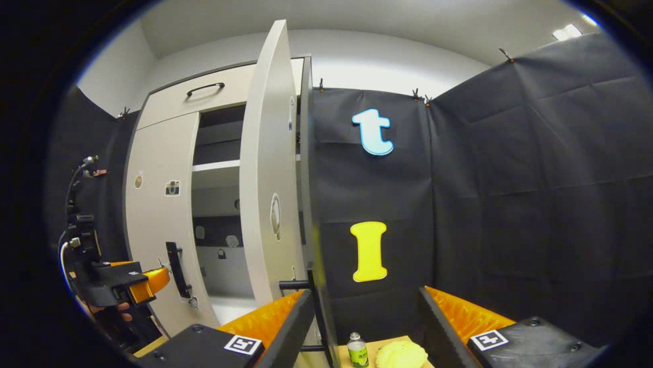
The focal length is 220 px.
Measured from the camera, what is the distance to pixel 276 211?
0.727 feet

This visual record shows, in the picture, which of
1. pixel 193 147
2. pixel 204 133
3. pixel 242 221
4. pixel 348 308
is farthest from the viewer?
pixel 348 308

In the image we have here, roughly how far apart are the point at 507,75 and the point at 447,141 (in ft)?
1.635

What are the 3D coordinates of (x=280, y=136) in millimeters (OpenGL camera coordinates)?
(-61, 70, -270)

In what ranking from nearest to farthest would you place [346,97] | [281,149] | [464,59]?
[281,149] < [346,97] < [464,59]

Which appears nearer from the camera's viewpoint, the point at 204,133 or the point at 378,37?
the point at 204,133

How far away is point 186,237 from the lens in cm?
38.6

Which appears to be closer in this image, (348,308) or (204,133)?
(204,133)

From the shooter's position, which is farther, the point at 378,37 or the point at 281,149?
the point at 378,37

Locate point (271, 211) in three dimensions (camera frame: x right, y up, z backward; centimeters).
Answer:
(-5.3, -2.9, -20.0)

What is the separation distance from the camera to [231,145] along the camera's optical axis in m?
0.728

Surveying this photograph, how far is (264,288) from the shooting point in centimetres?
14.4

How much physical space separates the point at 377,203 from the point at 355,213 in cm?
11.5

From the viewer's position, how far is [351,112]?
103.0 centimetres

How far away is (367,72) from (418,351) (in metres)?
1.608

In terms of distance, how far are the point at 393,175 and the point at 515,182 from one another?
22.17 inches

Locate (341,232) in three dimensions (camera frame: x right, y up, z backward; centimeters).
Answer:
(6.1, -24.0, -91.6)

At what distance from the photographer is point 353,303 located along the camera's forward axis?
86.9 cm

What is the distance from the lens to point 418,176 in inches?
39.39

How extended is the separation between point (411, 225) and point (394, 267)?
248mm

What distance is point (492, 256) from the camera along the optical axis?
0.610m

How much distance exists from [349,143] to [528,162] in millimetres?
777

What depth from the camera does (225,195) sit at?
717mm
